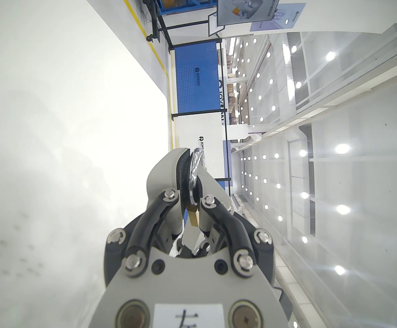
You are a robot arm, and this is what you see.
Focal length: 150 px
The depth of the surface at (x=348, y=63) is 10 ft.
Between the surface at (x=256, y=4) and the surface at (x=304, y=43), the one lying at greater depth is the surface at (x=304, y=43).
Comparing the surface at (x=353, y=212) and the surface at (x=123, y=10), the more distant object is the surface at (x=353, y=212).
Between the surface at (x=336, y=133) and the surface at (x=242, y=88), the more distant from the lens is the surface at (x=242, y=88).
Between the surface at (x=123, y=10) and the surface at (x=353, y=212), the distance is 19 ft.
The straight-line distance between the surface at (x=304, y=43) and the surface at (x=256, y=4) is 13 ft.
